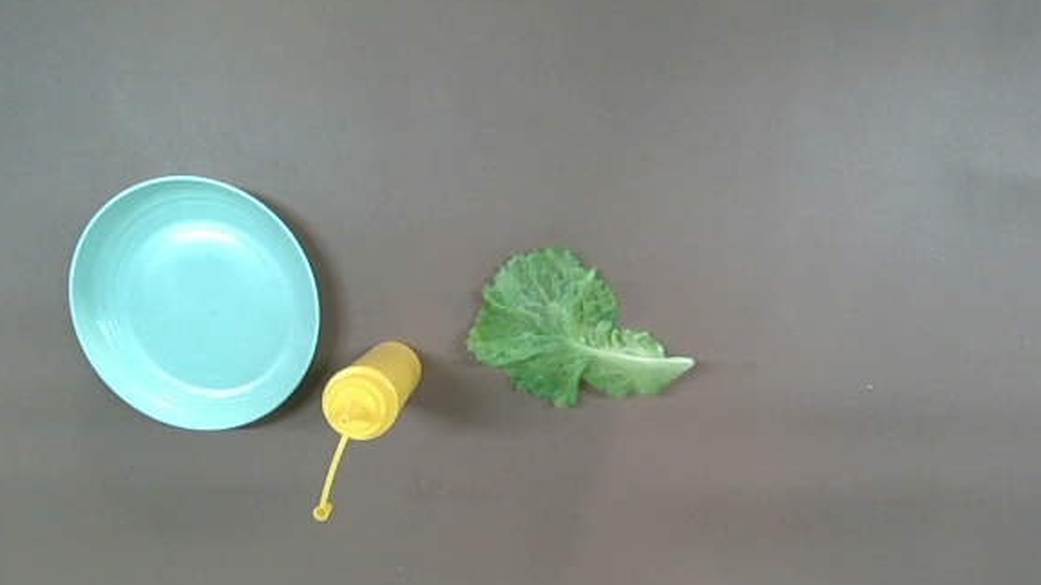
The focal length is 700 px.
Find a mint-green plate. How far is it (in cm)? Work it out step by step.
Location: (192, 285)
Edge pixels: (193, 176), (193, 428)
Apparent size = 428 − 176 = 252 px
Actual size ≈ 19.9 cm
Distance = focal length × actual size ÷ apparent size = 700 × 19.9 ÷ 252 = 55.3 cm
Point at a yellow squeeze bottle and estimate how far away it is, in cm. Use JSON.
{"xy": [366, 393], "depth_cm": 43.1}
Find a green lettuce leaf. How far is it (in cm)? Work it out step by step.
Location: (547, 316)
Edge pixels: (494, 276), (624, 396)
Apparent size = √((624 − 494)² + (396 − 276)²) = 177 px
Actual size ≈ 14.2 cm
Distance = focal length × actual size ÷ apparent size = 700 × 14.2 ÷ 177 = 56.2 cm
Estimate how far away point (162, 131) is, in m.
0.54
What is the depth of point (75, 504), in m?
0.61
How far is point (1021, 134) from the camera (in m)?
0.54
